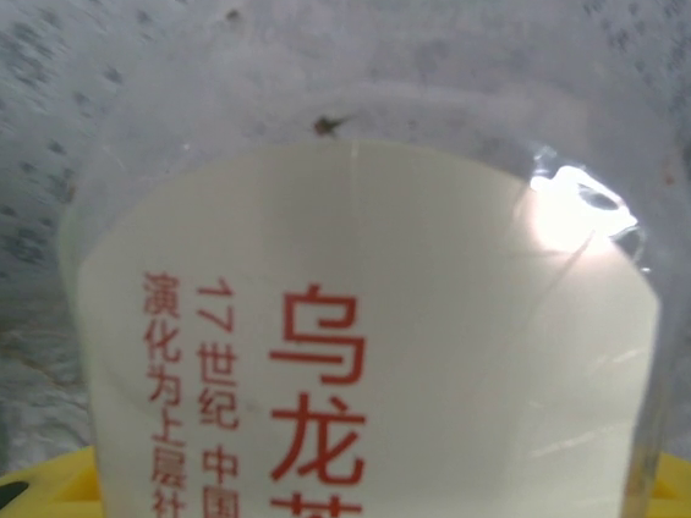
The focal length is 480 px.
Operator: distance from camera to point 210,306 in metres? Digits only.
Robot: 0.054
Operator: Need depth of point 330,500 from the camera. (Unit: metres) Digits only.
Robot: 0.053
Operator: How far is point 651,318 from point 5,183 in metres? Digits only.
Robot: 0.516
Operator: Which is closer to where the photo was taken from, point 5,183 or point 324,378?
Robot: point 324,378
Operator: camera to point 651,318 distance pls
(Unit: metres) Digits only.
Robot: 0.055
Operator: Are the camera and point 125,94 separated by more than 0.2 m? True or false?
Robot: True
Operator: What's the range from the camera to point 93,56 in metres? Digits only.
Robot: 0.380
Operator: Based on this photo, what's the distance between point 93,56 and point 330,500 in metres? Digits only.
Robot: 0.426
